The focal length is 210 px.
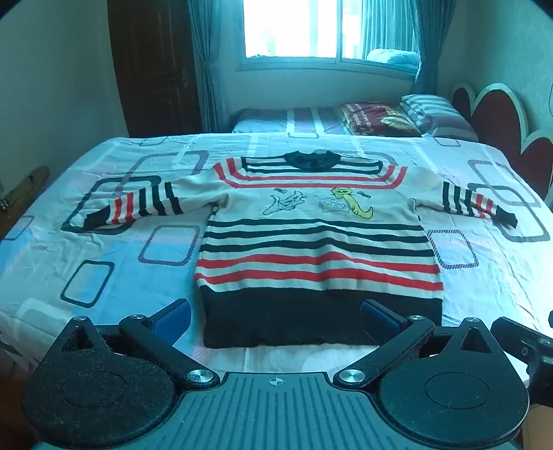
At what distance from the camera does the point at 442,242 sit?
0.271 meters

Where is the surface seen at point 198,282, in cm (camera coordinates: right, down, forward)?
(-9.7, 6.9, 25.3)

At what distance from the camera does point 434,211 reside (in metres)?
0.317

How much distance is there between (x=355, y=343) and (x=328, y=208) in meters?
0.212

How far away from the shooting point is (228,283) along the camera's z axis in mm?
253

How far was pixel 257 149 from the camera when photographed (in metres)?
0.490

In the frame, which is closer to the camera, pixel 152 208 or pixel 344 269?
pixel 344 269

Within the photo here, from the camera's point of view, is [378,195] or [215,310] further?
[378,195]

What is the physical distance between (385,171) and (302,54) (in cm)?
151.1

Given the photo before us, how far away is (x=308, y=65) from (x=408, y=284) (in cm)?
169.0

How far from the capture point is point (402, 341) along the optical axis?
6.7cm

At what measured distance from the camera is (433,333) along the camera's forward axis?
0.072 meters

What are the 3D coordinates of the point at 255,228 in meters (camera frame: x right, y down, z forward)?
(-0.029, 0.001, 0.313)

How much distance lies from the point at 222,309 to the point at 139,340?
17.1 cm

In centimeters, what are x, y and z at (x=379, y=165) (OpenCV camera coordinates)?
(23.1, -13.7, 41.5)

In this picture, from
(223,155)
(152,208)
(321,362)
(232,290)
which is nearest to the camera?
(321,362)

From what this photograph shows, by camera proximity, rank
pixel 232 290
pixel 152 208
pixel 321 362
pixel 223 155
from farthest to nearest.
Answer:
pixel 223 155 → pixel 152 208 → pixel 232 290 → pixel 321 362

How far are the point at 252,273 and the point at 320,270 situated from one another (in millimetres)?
85

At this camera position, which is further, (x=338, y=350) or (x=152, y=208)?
(x=152, y=208)

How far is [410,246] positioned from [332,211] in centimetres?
13.7

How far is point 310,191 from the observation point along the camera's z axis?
0.369 meters

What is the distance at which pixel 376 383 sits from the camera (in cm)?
5.0

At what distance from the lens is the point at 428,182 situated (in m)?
0.354
